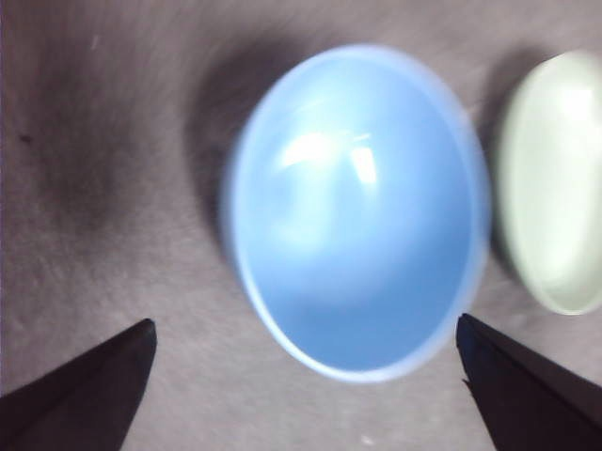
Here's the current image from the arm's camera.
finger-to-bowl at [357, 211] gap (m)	0.120
